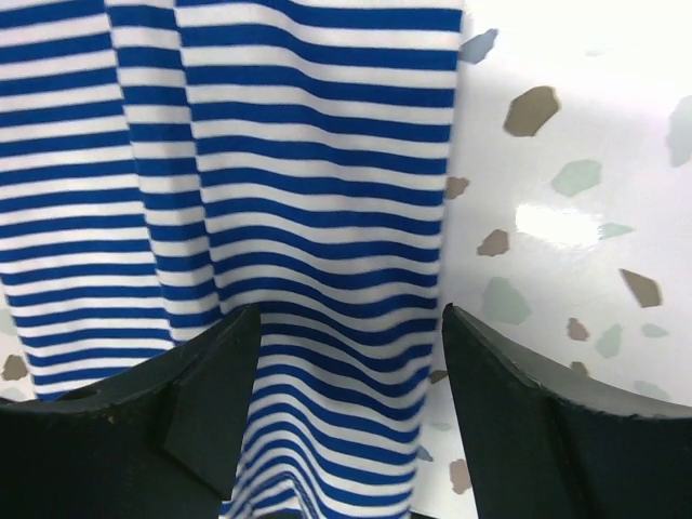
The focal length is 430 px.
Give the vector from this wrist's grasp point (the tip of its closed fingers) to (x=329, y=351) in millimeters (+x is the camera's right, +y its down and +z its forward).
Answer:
(-8, 14, 9)

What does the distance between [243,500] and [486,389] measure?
0.457 feet

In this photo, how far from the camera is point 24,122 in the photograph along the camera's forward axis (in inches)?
5.51

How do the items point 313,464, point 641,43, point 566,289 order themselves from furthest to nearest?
point 313,464 → point 566,289 → point 641,43

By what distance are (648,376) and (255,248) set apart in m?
0.146

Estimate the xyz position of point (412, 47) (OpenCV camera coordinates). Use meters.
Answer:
(0.016, -0.059, 0.114)

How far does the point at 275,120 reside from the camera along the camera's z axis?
122mm

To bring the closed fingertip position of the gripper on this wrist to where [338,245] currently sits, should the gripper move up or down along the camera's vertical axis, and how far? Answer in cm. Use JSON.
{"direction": "up", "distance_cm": 2.4}

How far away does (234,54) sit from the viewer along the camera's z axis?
11.6 cm

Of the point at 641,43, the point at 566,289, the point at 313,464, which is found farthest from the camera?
the point at 313,464

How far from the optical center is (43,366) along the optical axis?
0.578 feet

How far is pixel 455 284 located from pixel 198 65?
106 millimetres

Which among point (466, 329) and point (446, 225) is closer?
point (466, 329)

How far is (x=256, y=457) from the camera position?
0.182 meters

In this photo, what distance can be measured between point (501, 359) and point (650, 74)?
9.1 cm

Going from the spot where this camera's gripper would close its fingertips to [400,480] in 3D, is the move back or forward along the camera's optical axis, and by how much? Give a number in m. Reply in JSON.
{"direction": "forward", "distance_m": 0.025}

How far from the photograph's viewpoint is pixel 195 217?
134 mm

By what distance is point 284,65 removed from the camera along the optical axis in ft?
0.383

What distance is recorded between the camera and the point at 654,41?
0.112 m

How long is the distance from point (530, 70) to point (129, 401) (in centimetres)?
12.7

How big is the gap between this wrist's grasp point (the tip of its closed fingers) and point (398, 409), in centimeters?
4.5

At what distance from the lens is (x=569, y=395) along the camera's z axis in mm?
73

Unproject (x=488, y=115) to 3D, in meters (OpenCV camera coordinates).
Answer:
(0.040, -0.045, 0.126)

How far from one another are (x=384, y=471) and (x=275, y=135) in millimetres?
137

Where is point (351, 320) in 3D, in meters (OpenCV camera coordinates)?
(-0.001, 0.019, 0.149)

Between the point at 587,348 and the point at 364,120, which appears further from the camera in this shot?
the point at 587,348

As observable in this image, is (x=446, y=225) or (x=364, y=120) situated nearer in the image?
(x=364, y=120)
